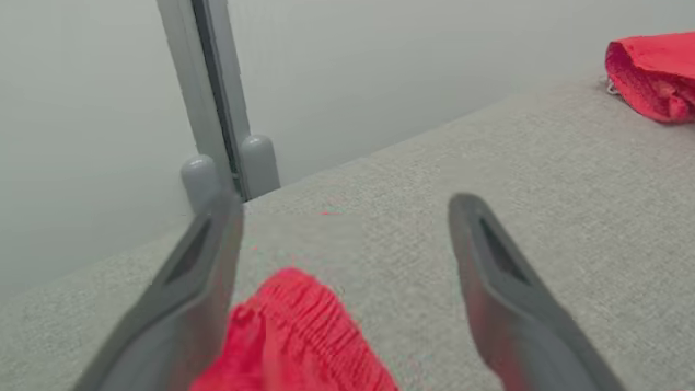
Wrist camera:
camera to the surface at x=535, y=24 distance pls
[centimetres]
Roughly 73.5 centimetres.
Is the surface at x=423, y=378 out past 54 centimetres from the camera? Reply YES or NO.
NO
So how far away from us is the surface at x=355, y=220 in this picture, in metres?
The camera is 0.311 metres from the surface at x=355, y=220.
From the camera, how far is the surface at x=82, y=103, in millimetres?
505 millimetres or so.
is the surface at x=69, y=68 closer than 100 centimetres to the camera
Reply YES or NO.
YES
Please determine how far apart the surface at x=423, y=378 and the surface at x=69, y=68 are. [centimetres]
About 42.9 centimetres apart.
